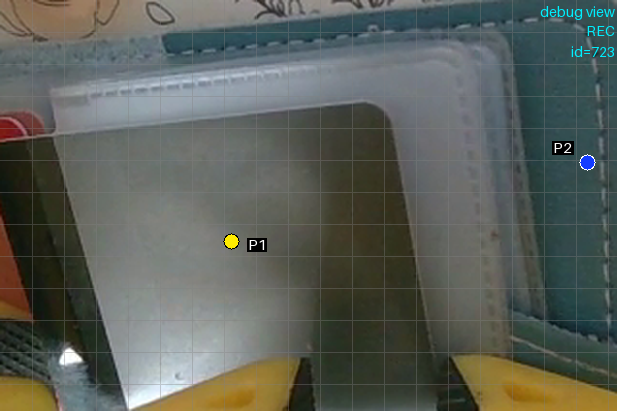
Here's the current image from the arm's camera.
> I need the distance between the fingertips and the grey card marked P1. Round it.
I estimate 1 inch.
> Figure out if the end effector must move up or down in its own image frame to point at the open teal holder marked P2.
Up from the camera's view.
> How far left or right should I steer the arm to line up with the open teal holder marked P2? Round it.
1 inch to the right.
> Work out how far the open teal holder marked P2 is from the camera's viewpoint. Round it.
It's about 3 inches away.
